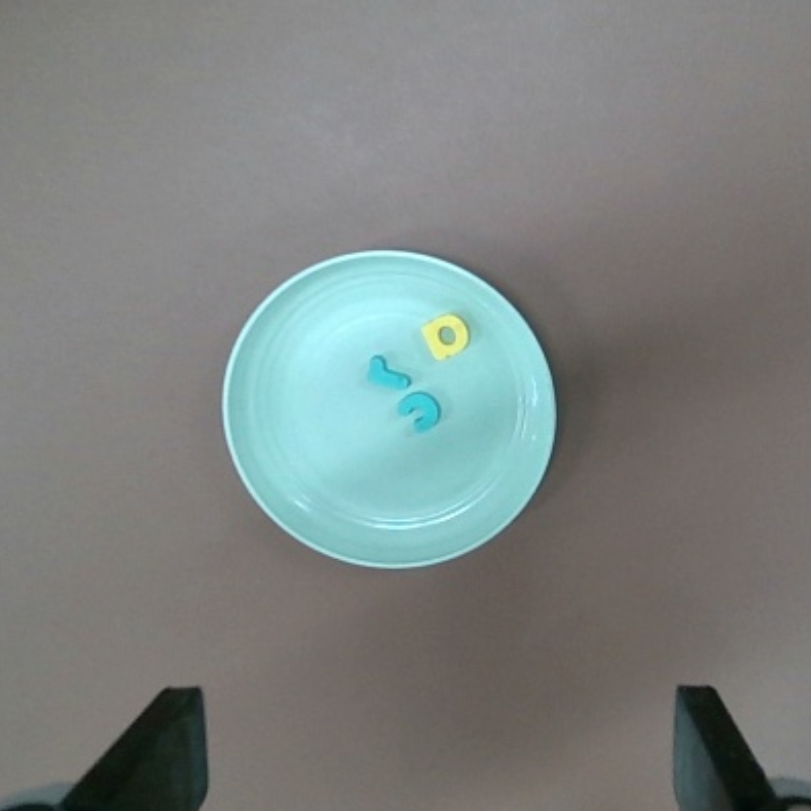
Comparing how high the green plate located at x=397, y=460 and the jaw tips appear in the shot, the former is higher.
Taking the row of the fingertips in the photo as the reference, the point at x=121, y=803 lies below it.
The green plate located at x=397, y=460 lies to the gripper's left.
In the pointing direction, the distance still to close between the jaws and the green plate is 33.5 centimetres.
